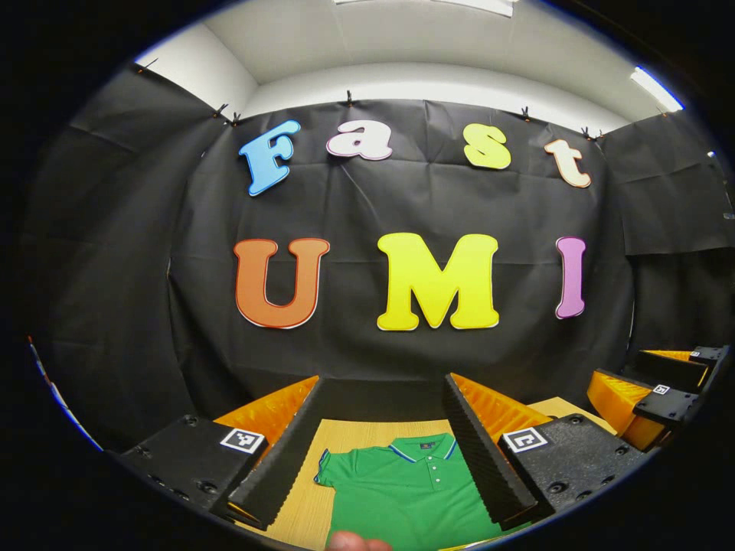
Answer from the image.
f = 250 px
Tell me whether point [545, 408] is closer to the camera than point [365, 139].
Yes.

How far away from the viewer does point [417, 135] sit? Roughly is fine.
That's 69 cm.

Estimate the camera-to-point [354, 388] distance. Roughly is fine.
It's roughly 59 cm from the lens.

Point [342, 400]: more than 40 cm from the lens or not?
Yes.

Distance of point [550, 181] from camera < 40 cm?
No.

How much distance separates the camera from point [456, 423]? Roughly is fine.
Point [456, 423] sits about 10 cm away.

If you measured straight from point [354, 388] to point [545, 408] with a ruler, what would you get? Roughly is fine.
About 60 cm apart.

